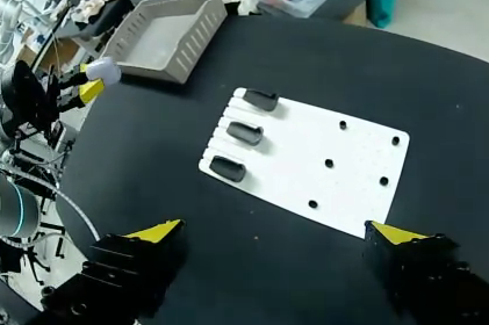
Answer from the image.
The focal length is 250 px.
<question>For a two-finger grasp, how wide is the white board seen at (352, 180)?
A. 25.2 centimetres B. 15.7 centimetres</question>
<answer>B. 15.7 centimetres</answer>
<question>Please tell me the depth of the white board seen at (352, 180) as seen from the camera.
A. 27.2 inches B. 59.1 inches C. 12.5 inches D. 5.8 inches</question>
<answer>C. 12.5 inches</answer>
